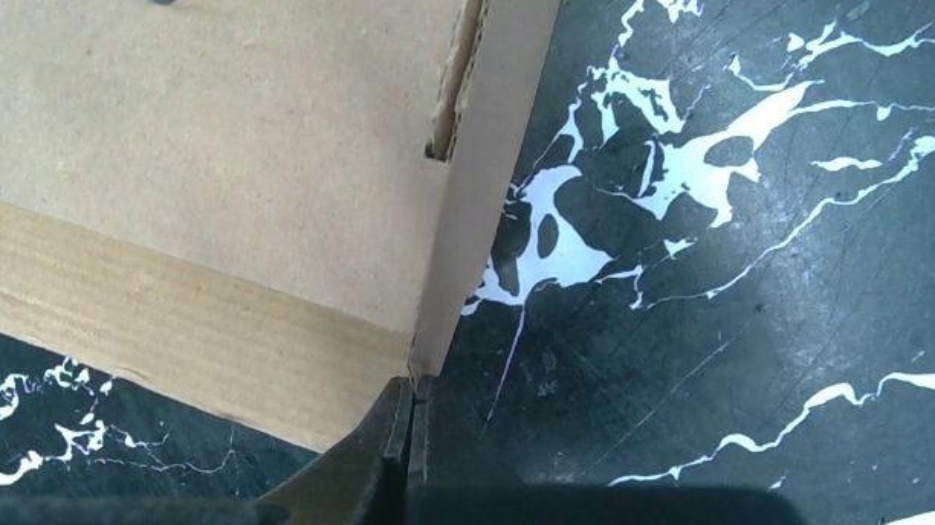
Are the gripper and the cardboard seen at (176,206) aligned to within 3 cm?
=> No.
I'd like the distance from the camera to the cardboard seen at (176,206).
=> Approximately 12 cm.
